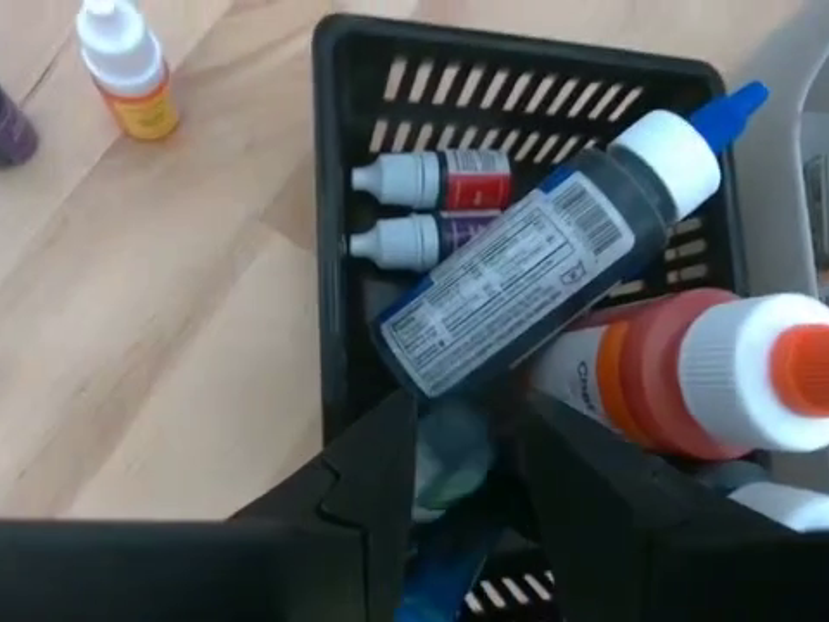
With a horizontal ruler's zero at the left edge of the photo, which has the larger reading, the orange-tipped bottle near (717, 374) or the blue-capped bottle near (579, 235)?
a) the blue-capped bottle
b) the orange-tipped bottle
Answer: b) the orange-tipped bottle
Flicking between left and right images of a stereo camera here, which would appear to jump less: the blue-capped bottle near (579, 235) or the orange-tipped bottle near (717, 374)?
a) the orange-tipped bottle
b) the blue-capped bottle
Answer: b) the blue-capped bottle
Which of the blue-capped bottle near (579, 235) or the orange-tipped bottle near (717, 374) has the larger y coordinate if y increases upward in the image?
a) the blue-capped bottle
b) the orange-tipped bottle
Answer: a) the blue-capped bottle
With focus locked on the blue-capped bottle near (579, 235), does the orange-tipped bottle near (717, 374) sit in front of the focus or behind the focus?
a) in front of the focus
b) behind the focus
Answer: a) in front of the focus
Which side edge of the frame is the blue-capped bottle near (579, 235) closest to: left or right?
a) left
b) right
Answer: b) right
